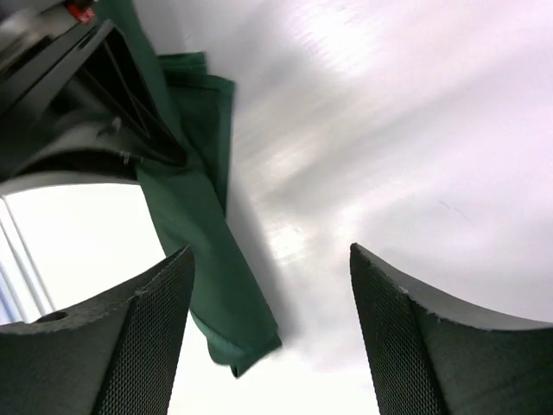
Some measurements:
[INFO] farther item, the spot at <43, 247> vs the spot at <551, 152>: the spot at <43, 247>
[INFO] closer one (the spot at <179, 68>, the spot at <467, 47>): the spot at <467, 47>
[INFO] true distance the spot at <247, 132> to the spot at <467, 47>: 12 centimeters
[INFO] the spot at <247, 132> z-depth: 20 centimeters
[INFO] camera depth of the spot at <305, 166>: 19 centimeters
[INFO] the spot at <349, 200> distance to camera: 18 centimeters
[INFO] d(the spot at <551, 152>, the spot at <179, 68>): 20 centimeters
